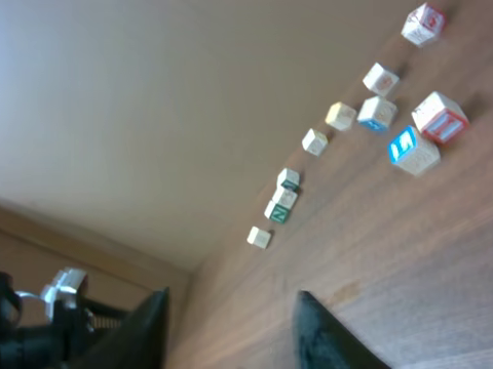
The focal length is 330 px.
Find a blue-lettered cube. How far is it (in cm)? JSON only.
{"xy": [375, 116], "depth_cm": 40.6}
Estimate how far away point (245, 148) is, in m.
0.73
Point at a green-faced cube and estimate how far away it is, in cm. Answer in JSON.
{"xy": [277, 213], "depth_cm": 58.9}
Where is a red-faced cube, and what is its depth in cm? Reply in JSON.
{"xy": [425, 21], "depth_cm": 39.4}
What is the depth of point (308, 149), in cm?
56.9
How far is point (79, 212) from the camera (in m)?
1.01
